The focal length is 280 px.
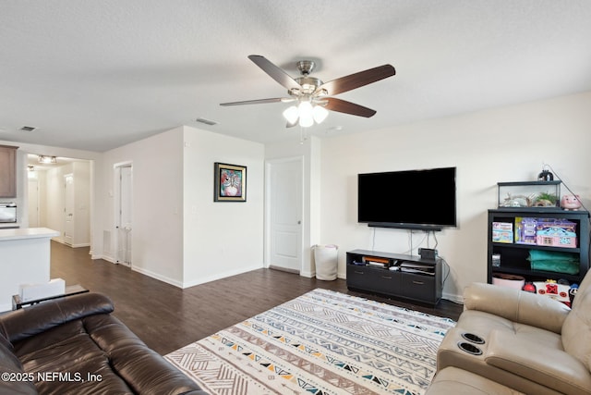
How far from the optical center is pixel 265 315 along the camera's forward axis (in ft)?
10.2

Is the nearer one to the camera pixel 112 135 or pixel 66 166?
pixel 112 135

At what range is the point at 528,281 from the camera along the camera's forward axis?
10.4 feet

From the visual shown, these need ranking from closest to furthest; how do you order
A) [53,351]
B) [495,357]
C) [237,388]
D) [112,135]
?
[495,357], [53,351], [237,388], [112,135]

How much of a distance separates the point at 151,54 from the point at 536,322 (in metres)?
3.37

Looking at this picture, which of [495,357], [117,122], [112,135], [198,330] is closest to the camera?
[495,357]

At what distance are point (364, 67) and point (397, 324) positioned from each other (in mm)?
2546

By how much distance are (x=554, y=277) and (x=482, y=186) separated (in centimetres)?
117

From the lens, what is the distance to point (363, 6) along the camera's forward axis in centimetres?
162

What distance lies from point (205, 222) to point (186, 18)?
128 inches

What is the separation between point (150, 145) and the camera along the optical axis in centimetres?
489

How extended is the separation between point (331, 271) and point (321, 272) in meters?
0.17

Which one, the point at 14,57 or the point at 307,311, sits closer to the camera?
the point at 14,57

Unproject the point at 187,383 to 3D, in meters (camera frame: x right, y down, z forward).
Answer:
(-0.48, 0.83, 1.24)

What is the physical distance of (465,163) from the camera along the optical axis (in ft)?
11.7

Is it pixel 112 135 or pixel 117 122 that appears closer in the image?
pixel 117 122

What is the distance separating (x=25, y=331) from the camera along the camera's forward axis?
5.68ft

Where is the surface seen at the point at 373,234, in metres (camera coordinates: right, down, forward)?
(1.22, 0.58, 4.35)

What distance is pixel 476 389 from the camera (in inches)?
49.0

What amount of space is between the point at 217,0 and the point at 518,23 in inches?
73.7

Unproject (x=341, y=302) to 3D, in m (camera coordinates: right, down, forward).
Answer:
(0.59, 1.34, 3.57)

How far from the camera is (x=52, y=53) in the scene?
2096mm

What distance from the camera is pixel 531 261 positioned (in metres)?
3.02
